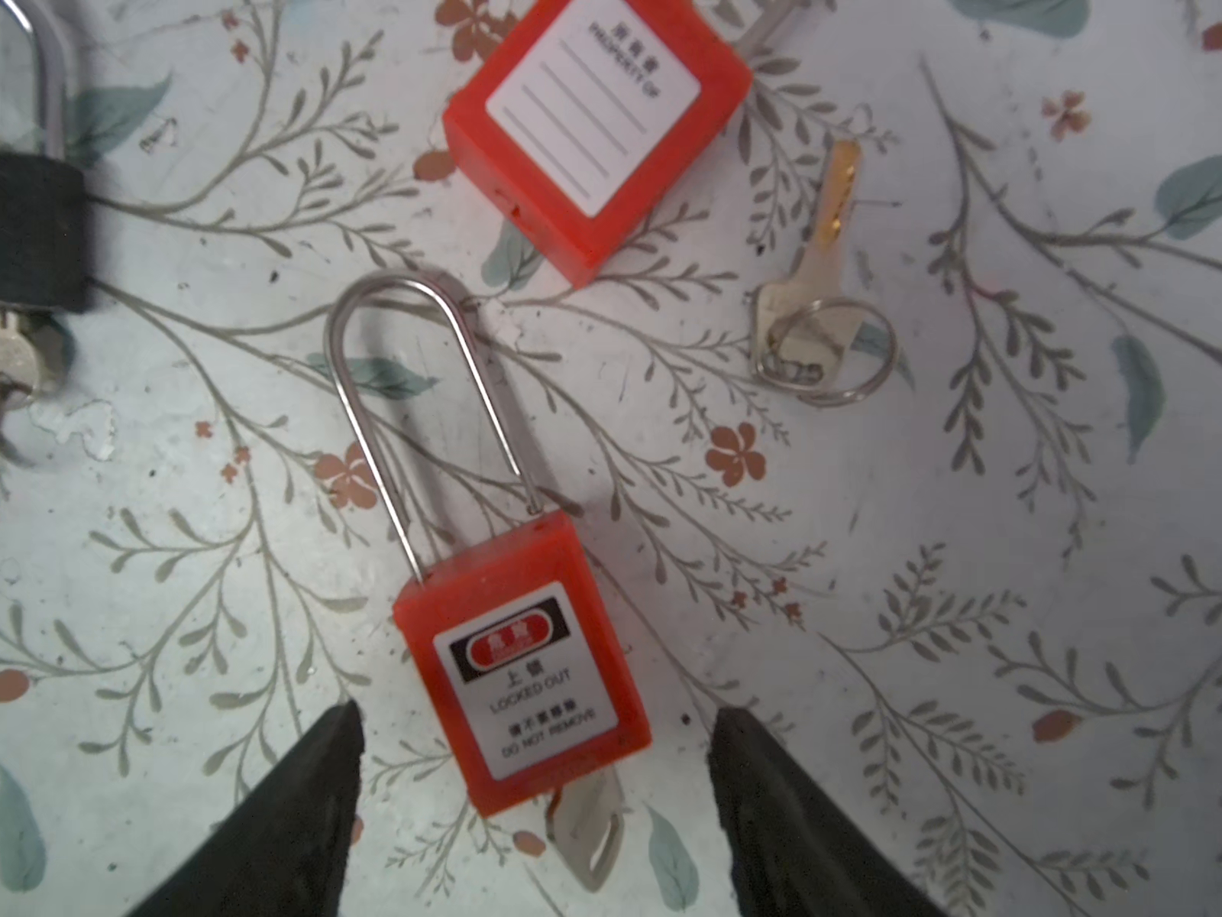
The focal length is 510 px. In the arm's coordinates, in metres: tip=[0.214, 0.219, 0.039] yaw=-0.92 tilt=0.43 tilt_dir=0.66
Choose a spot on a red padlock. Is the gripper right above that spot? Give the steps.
Red padlock: at (522, 675)
Going straight down, the gripper lands at: (534, 715)
Offset right in the image ≈ -0.003 m
Offset up in the image ≈ 0.008 m
Image right, in the arm's axes = (cos(yaw), sin(yaw)) = (cos(-0.92), sin(-0.92)) = (0.606, -0.796)
Image up, in the arm's axes = (-sin(yaw), cos(yaw)) = (0.796, 0.606)
Move = offset right × image right + offset up × image up = -0.003 × (0.606, -0.796) + 0.008 × (0.796, 0.606) = (0.005, 0.007) m
Target = tip + move = (0.214, 0.219) + (0.005, 0.007) = (0.219, 0.226) m
Length of the move = √(0.005² + 0.007²) = 0.009 m
Lined up (within 0.02 m)? 0.009 < 0.02, so yes
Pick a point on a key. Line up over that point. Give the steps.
Key: at (593, 834)
Going straight down, the gripper lands at: (534, 715)
Offset right in the image ≈ 0.013 m
Offset up in the image ≈ -0.030 m
Image right, in the arm's axes = (cos(yaw), sin(yaw)) = (cos(-0.92), sin(-0.92)) = (0.606, -0.796)
Image up, in the arm's axes = (-sin(yaw), cos(yaw)) = (0.796, 0.606)
Move = offset right × image right + offset up × image up = 0.013 × (0.606, -0.796) + (-0.030) × (0.796, 0.606) = (-0.016, -0.029) m
Target = tip + move = (0.214, 0.219) + (-0.016, -0.029) = (0.198, 0.190) m
Length of the move = √((-0.016)² + (-0.029)²) = 0.033 m
Lined up to begin with (within 0.02 m)? 0.033 ≥ 0.02, so no
